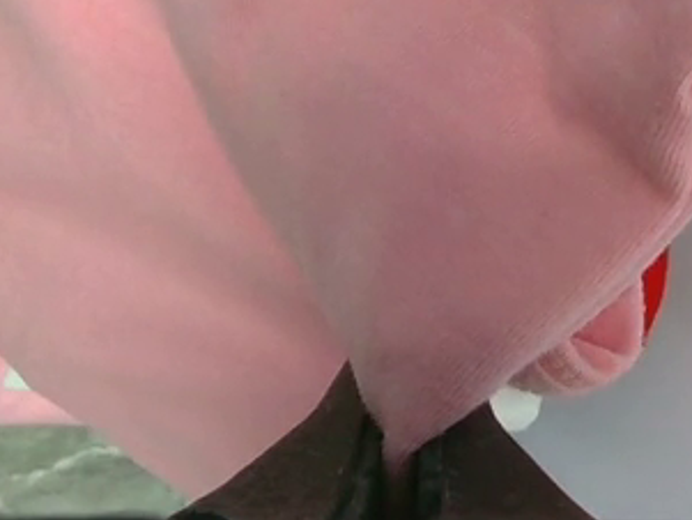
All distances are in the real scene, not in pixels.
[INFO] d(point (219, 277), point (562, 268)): 8 centimetres
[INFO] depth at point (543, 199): 10 centimetres
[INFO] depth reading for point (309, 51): 12 centimetres
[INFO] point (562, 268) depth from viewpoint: 10 centimetres
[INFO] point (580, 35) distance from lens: 10 centimetres
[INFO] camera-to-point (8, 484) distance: 39 centimetres
